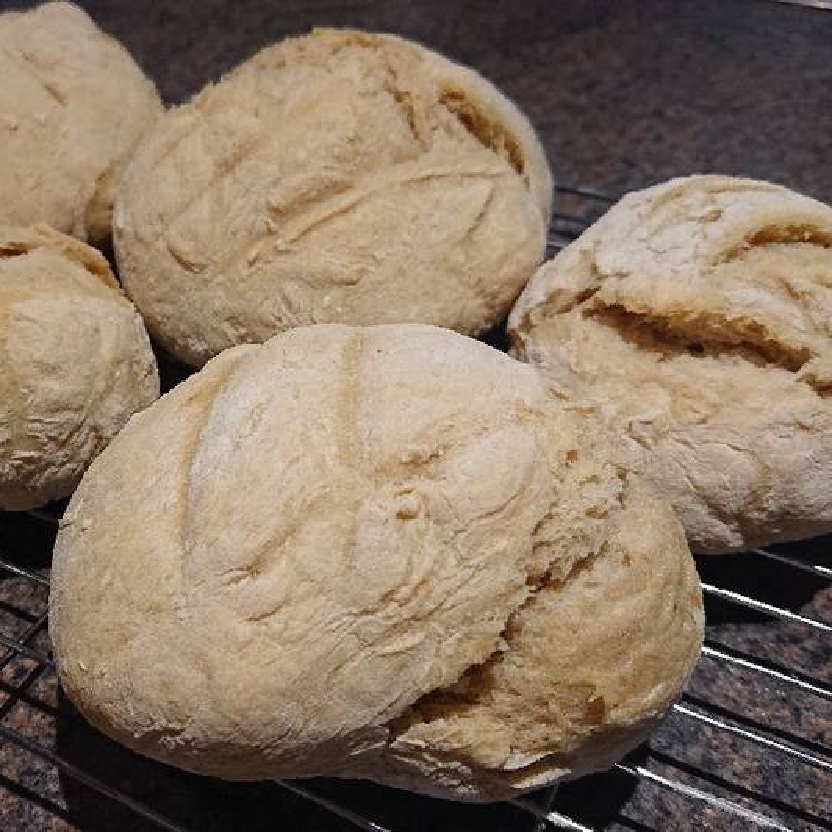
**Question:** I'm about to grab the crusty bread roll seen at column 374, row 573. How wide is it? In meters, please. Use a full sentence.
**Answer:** A gripper closing on the crusty bread roll seen at column 374, row 573 needs an opening of about 0.083 m.

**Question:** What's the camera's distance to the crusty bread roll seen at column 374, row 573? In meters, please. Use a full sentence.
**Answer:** Measured from the camera, the crusty bread roll seen at column 374, row 573 is 0.280 m away.

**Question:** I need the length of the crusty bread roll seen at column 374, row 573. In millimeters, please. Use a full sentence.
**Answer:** The estimated length of the crusty bread roll seen at column 374, row 573 is 120 mm.

